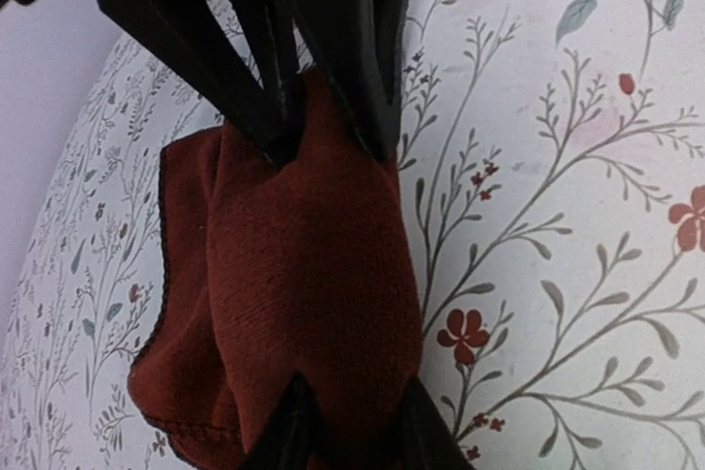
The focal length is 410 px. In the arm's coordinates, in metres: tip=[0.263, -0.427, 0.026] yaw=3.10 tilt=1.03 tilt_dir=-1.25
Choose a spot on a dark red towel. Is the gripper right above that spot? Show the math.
Dark red towel: pixel (290, 281)
Spot straight below the gripper: (356, 391)
Error right in the image ≈ -0.004 m
Error up in the image ≈ 0.026 m
Image right, in the arm's axes = (cos(yaw), sin(yaw)) = (cos(3.10), sin(3.10)) = (-0.999, 0.042)
Image up, in the arm's axes = (-sin(yaw), cos(yaw)) = (-0.042, -0.999)
Move = error right · image right + error up · image up = -0.004 · (-0.999, 0.042) + 0.026 · (-0.042, -0.999) = (0.003, -0.026) m
New position = tip + move = (0.263, -0.427) + (0.003, -0.026) = (0.266, -0.453) m
Distance to move = √(0.003² + (-0.026)²) = 0.026 m
Lined up (within 0.02 m)? 0.026 ≥ 0.02, so no
